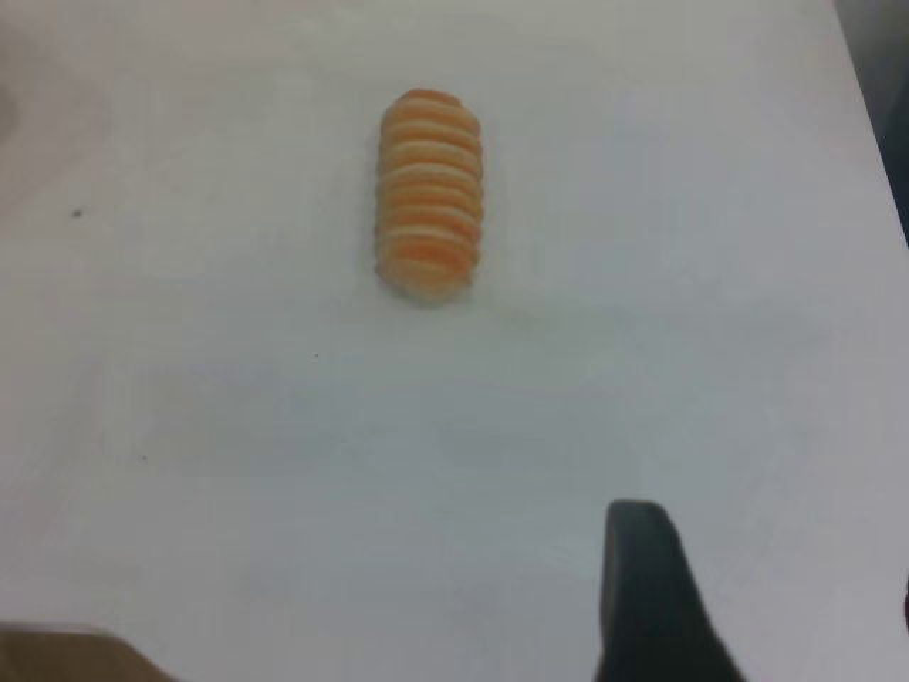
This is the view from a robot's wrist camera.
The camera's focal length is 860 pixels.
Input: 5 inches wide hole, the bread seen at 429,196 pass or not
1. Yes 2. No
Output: 1.
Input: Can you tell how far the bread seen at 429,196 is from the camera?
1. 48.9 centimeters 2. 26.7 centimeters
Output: 1.
